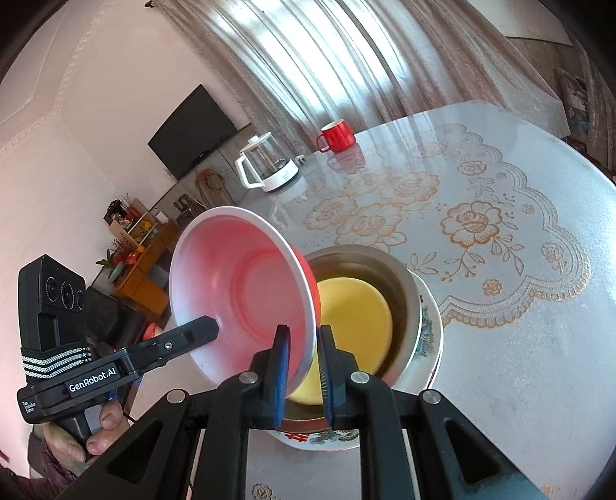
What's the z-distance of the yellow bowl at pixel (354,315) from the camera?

17.7 centimeters.

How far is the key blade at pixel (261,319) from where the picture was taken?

I don't see the key blade anywhere in the frame.

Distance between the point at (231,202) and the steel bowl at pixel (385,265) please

233.9 centimeters.

